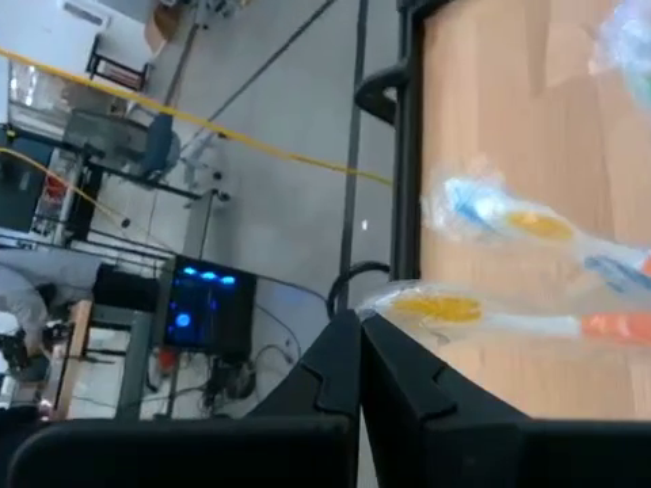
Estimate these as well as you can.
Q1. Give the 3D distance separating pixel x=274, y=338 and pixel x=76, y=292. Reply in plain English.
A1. Somewhere around 1.08 m.

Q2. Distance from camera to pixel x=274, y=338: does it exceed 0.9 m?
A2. yep

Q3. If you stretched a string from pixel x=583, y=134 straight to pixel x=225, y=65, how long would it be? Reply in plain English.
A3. ~4.00 m

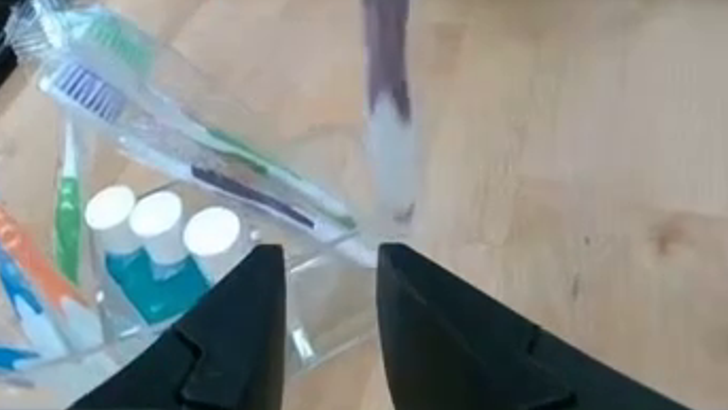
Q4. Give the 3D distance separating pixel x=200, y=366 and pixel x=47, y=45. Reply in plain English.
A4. Somewhere around 0.20 m.

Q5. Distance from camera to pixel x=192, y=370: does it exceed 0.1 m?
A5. nope

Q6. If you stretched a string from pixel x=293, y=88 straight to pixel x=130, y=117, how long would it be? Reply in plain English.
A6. ~0.21 m

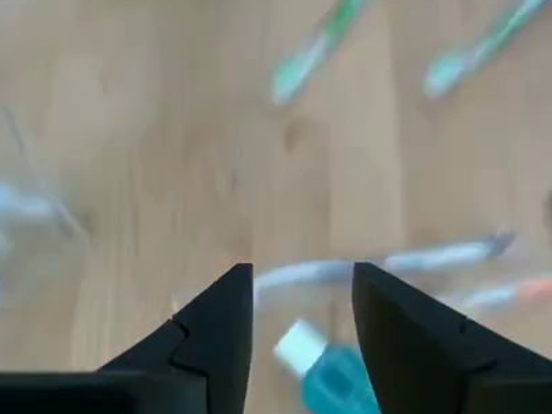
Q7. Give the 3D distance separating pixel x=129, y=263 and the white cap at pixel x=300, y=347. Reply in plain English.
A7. Somewhere around 0.11 m.

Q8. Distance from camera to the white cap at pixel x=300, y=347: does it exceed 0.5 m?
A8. nope

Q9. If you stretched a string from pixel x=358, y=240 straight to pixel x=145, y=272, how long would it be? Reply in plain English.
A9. ~0.12 m

